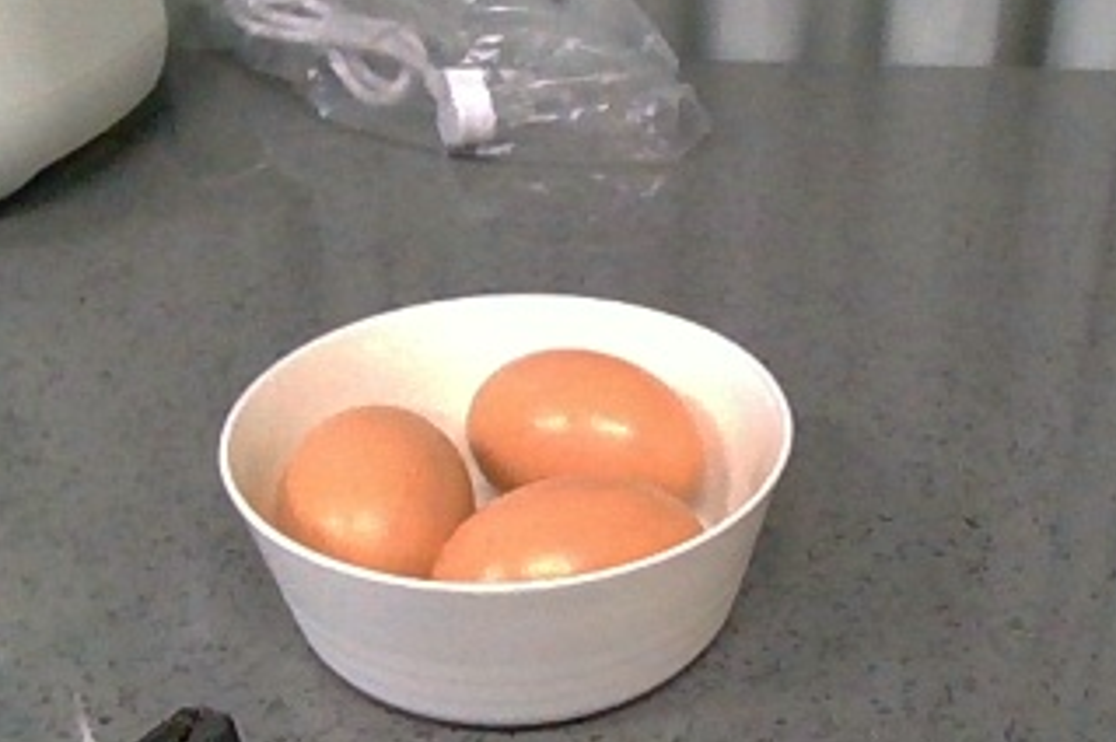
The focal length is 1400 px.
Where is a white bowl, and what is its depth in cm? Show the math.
Pixel: (554, 652)
Edge pixels: (239, 511), (764, 511)
Size in the image = 764 - 239 = 525 px
True size: about 10.7 cm
Distance from the camera = focal length * true size / size in the image = 1400 * 10.7 / 525 = 28.5 cm
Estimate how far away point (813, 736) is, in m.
0.281
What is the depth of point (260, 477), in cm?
29.1
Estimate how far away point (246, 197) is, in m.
0.533
